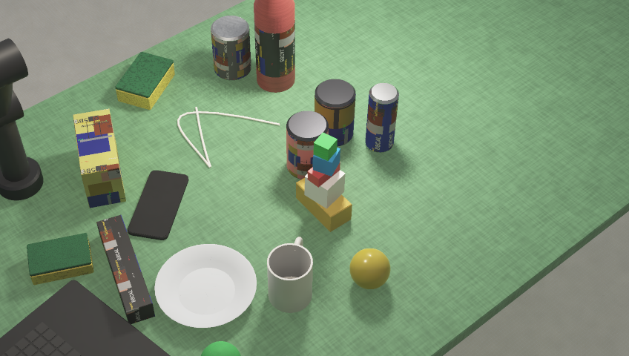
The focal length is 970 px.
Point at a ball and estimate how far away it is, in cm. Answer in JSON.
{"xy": [369, 268], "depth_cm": 154.7}
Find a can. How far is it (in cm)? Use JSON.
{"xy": [337, 107], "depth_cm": 172.1}
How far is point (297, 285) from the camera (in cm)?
150.7
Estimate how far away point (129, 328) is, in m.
1.524
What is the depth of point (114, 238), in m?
1.607
